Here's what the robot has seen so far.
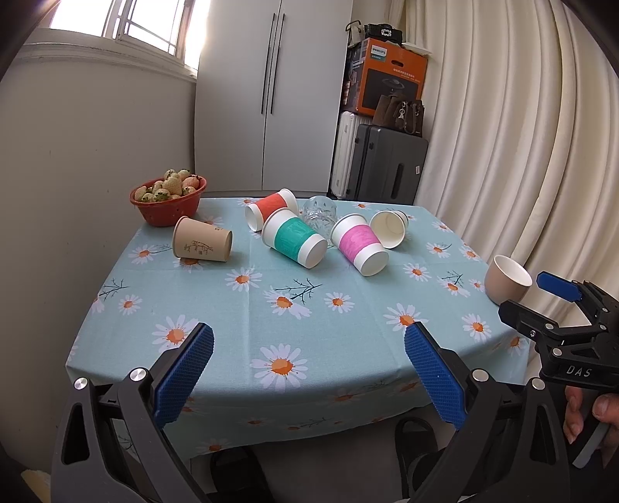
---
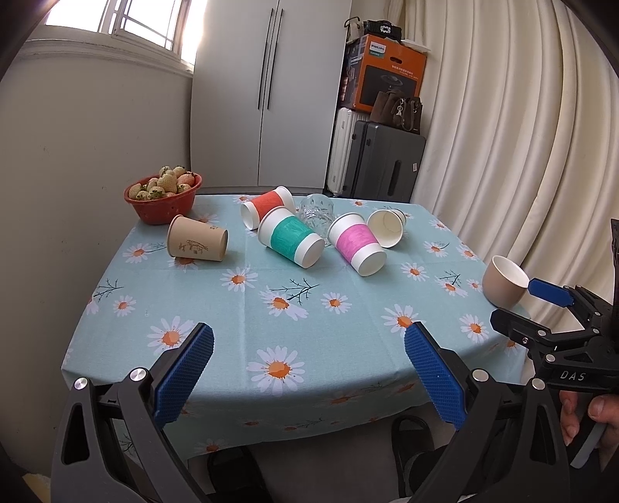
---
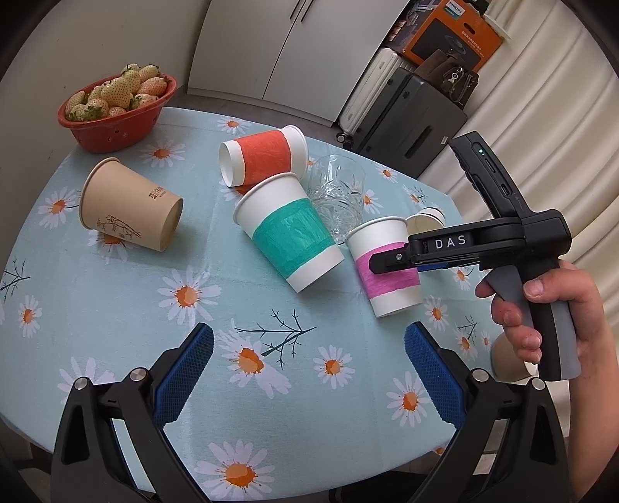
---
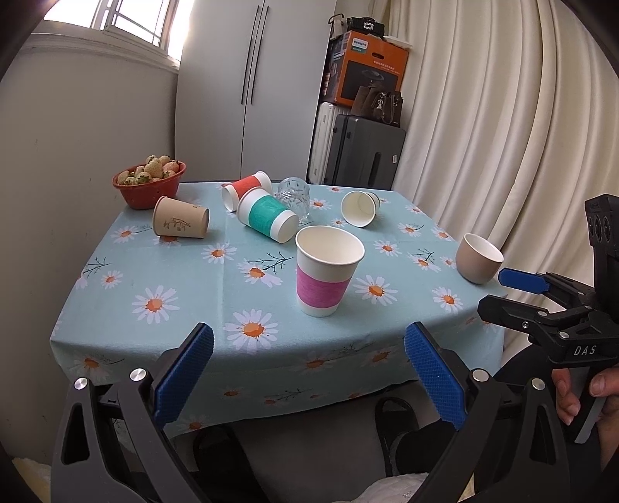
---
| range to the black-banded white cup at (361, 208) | 19.0 inches. |
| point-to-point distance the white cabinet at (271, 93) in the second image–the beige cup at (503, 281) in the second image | 63.1 inches. |
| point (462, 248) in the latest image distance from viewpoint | 15.4 inches. |
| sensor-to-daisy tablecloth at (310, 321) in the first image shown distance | 11.7 inches. |
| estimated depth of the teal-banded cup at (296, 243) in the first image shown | 14.2 inches. |
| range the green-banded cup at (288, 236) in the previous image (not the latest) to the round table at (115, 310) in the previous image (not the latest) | 6.4 inches. |
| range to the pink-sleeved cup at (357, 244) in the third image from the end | 14.4 inches. |
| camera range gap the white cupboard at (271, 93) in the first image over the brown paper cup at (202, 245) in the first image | 37.6 inches. |
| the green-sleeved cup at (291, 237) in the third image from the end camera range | 14.0 inches. |
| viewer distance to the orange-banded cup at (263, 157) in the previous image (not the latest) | 9.4 inches. |
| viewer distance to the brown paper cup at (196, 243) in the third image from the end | 12.9 inches. |
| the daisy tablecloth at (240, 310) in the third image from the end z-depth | 11.6 inches. |
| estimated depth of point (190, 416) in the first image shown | 8.5 inches. |
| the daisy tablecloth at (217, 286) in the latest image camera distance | 11.7 inches. |
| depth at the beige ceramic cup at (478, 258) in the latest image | 14.0 inches. |
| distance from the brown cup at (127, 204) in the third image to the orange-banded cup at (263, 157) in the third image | 5.9 inches. |
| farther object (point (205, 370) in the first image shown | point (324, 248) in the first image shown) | Point (324, 248) in the first image shown. |
